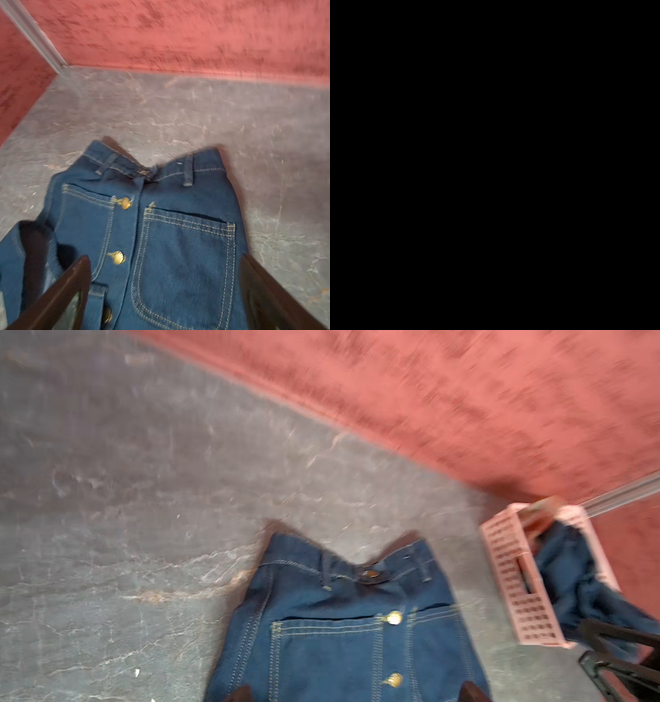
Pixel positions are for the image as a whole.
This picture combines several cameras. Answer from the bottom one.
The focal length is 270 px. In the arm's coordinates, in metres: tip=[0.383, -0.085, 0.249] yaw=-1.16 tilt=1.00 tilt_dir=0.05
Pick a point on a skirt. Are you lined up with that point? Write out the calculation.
Skirt: pixel (348, 651)
Going straight down, the gripper lands at: (243, 687)
Offset right in the picture ≈ 0.106 m
Offset up in the picture ≈ 0.033 m
Picture right, in the arm's axes = (cos(yaw), sin(yaw)) = (cos(-1.16), sin(-1.16)) = (0.399, -0.917)
Picture up, in the arm's axes = (-sin(yaw), cos(yaw)) = (0.917, 0.399)
Move = offset right * picture right + offset up * picture up = 0.106 * (0.399, -0.917) + 0.033 * (0.917, 0.399) = (0.073, -0.084) m
New position = tip + move = (0.383, -0.085) + (0.073, -0.084) = (0.456, -0.169) m
Length of the move = sqrt(0.073^2 + (-0.084)^2) = 0.111 m
Lined up (within 0.02 m)? 0.111 >= 0.02, so no
